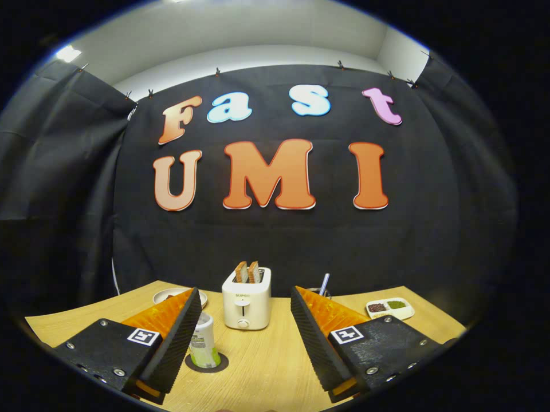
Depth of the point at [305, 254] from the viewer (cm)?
around 69.1 centimetres
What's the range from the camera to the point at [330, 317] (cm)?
around 9.3 centimetres
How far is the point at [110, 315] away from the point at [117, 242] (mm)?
around 663 millimetres
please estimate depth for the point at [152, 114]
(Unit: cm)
around 92.7 centimetres
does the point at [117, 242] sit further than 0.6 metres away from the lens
yes
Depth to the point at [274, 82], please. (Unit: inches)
around 32.5 inches
